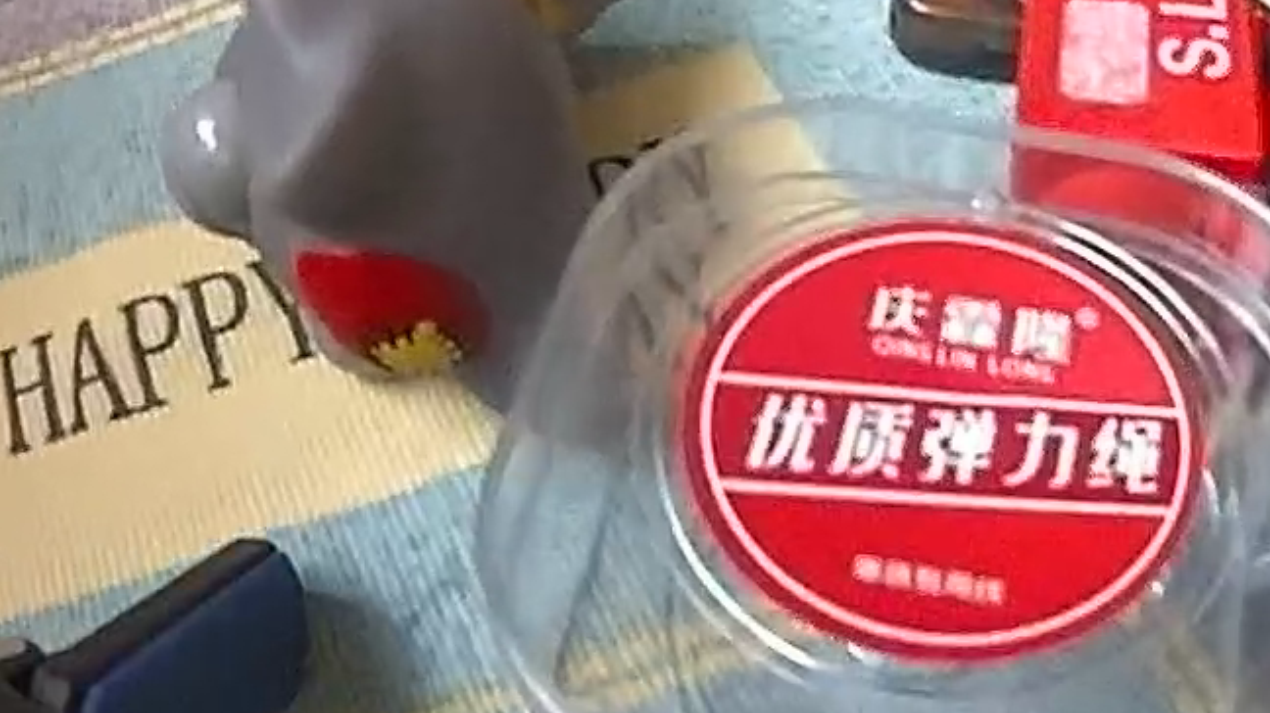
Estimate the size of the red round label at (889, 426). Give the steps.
Actual size ≈ 4.3 cm
Endpoints: (691, 370), (1189, 512)
Size in the image = √((1189 - 691)² + (512 - 370)²) = 518 px
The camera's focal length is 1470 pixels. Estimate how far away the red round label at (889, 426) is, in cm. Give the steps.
Distance = focal length × actual size / size in the image = 1470 × 4.3 / 518 = 12.2 cm
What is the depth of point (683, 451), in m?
0.118
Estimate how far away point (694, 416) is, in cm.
12.0
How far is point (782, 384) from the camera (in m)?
0.122
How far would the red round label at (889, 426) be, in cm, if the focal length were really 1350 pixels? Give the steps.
Distance = focal length × actual size / size in the image = 1350 × 4.3 / 518 = 11.2 cm
